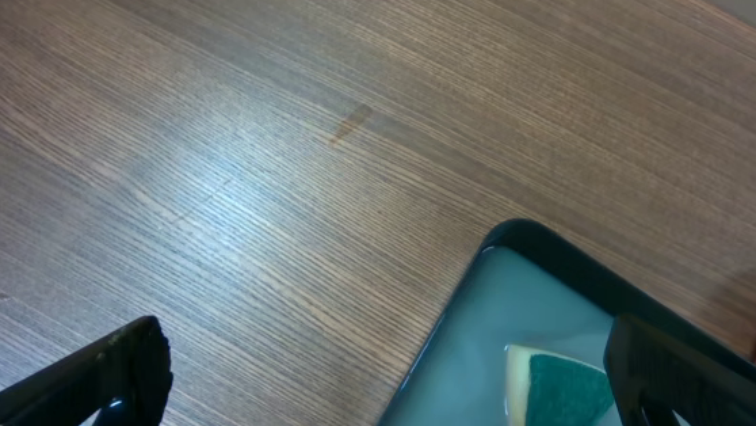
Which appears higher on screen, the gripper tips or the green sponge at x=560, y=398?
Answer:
The gripper tips.
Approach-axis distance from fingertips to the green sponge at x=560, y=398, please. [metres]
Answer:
0.083m.
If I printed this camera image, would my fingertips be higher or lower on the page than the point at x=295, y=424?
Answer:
Higher.
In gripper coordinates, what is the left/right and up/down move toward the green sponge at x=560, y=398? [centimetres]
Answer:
Right: 8.9cm and down: 12.6cm.
